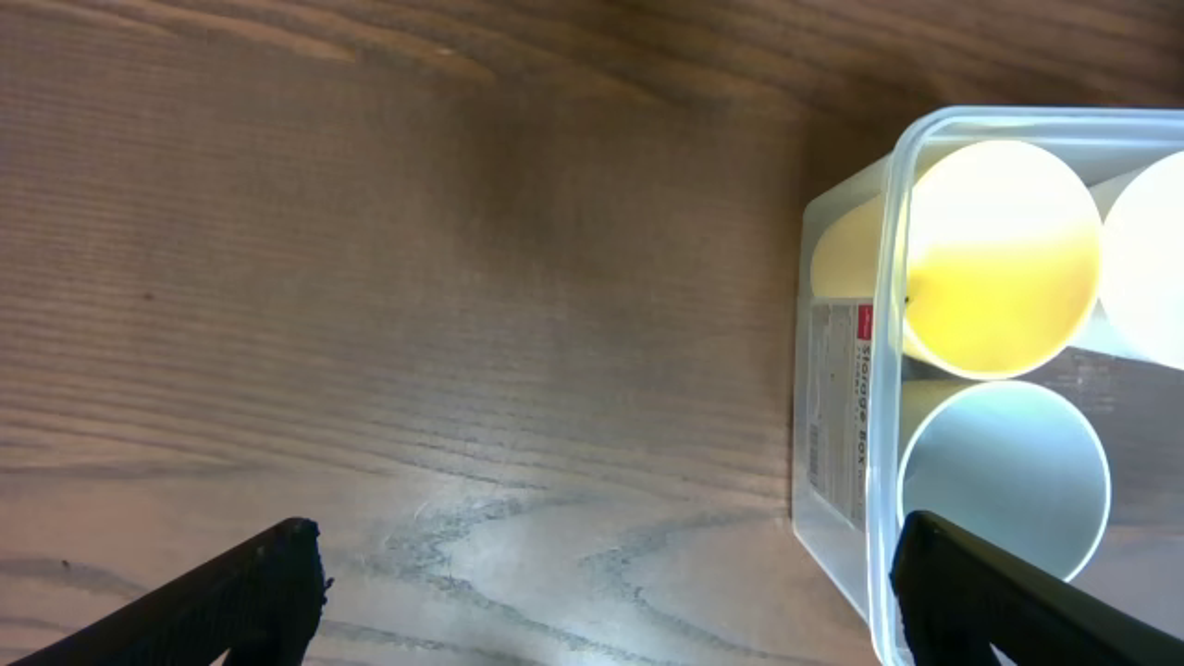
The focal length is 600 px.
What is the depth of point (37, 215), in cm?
25.0
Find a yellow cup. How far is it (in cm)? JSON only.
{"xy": [1005, 221], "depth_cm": 21.9}
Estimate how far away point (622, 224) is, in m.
0.27
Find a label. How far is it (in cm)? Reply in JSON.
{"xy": [840, 317], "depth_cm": 22.5}
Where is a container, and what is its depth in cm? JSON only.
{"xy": [853, 367], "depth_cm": 20.9}
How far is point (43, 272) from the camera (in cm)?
25.1
